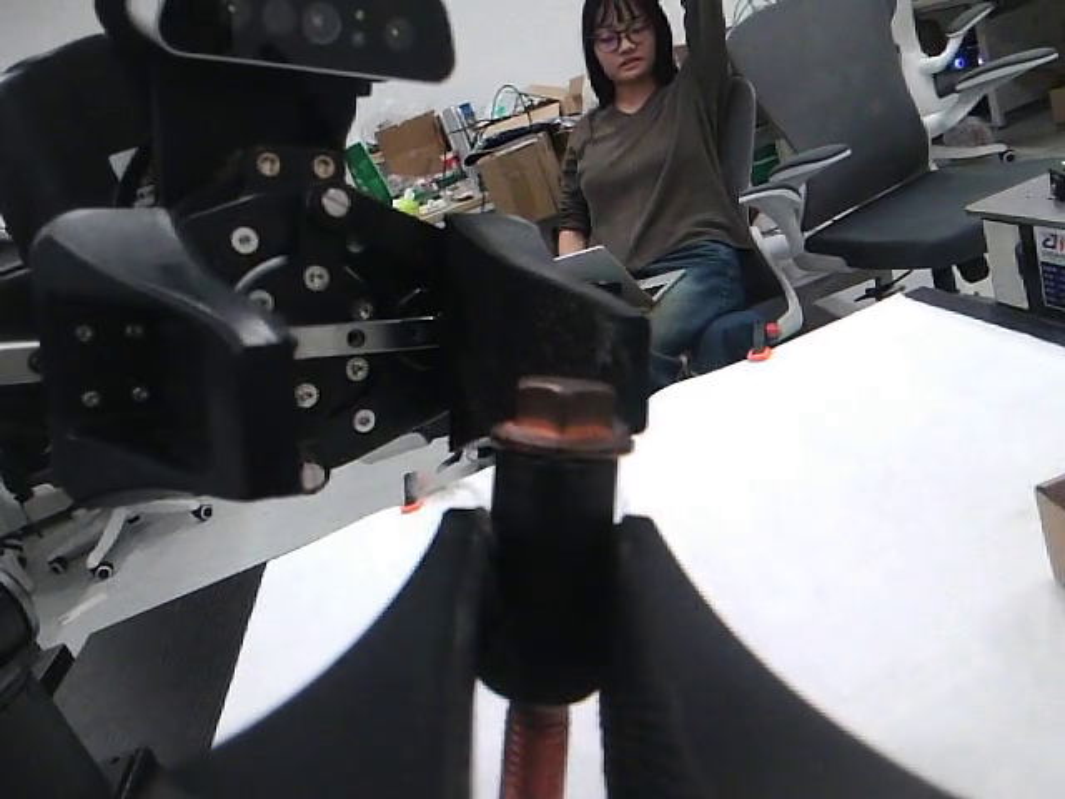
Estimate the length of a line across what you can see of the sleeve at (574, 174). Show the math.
Actual size ~ 24.5 cm
Opposite edges: (574, 133), (574, 230)
Apparent size = 230 - 133 = 97 px
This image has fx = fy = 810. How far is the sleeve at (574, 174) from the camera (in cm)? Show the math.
Depth = focal length * actual size / apparent size = 810 * 24.5 / 97 = 204.6 cm
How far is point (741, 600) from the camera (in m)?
0.435
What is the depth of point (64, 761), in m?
0.435
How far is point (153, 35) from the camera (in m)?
0.180
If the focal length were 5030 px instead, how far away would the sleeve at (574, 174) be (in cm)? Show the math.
Depth = focal length * actual size / apparent size = 5030 * 24.5 / 97 = 1270.5 cm
